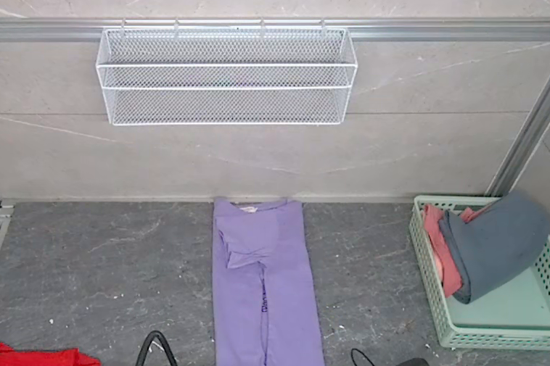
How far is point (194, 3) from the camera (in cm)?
91.4
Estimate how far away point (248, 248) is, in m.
1.13
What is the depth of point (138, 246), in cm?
115.2
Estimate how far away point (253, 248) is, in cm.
113.4
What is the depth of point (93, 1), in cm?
90.4
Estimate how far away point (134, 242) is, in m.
1.16
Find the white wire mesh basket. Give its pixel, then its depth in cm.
(263, 69), 98.2 cm
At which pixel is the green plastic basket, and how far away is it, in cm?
(543, 306), 104.4 cm
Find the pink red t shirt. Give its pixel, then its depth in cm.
(450, 272), 101.5 cm
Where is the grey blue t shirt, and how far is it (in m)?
(498, 246), 1.014 m
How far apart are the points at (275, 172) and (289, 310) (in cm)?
33.9
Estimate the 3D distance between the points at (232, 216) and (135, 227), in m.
0.22
